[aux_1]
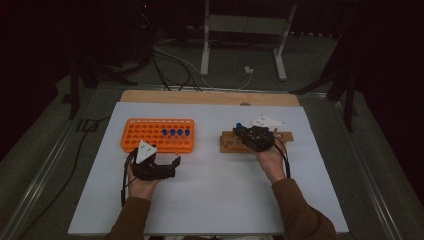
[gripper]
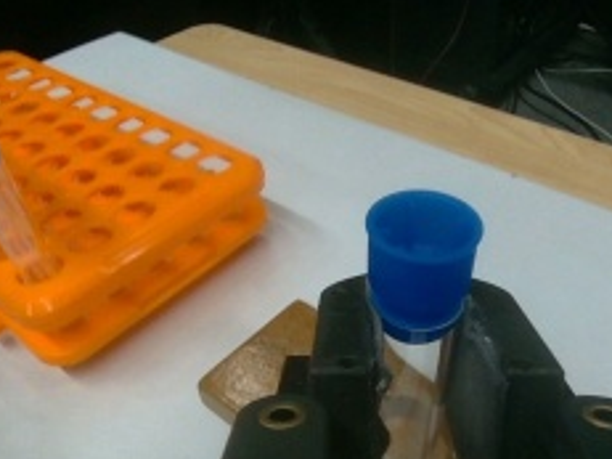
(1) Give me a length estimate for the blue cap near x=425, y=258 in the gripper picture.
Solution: The longest side of the blue cap near x=425, y=258 in the gripper picture is approximately 0.8 inches.
